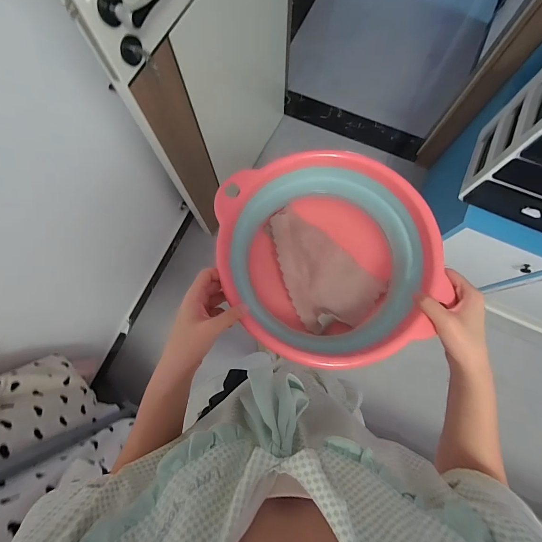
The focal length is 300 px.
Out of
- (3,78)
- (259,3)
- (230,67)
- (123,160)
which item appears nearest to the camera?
(3,78)

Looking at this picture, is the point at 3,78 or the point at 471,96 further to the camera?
the point at 471,96

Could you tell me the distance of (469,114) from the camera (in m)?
1.235

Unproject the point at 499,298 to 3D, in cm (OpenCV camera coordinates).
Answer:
(123.8, 14.6, 168.0)

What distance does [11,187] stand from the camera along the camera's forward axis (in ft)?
2.137

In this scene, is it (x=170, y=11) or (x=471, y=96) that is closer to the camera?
(x=170, y=11)

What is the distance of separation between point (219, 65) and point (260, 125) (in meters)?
0.398

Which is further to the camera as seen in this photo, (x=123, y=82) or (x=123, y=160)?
(x=123, y=160)

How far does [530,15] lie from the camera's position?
0.902m

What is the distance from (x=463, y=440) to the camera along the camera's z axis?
35.3 centimetres

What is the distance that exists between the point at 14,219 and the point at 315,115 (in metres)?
1.541

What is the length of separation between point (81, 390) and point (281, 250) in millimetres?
876

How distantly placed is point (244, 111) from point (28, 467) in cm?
150.6

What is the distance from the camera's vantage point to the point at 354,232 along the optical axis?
18.40 inches

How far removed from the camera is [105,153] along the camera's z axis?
34.93 inches

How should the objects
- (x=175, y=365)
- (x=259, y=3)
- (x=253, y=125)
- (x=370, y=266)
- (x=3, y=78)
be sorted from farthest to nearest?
1. (x=253, y=125)
2. (x=259, y=3)
3. (x=3, y=78)
4. (x=370, y=266)
5. (x=175, y=365)

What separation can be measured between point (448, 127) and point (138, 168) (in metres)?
1.316

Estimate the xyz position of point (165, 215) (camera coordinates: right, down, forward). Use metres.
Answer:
(-0.464, -0.247, 1.326)

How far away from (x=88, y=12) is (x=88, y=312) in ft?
2.943

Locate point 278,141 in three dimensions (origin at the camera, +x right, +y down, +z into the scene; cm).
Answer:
(4.1, -73.2, 170.6)

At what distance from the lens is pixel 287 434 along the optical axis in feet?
0.869

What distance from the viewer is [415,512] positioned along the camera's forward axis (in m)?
0.226

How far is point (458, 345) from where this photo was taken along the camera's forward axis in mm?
330
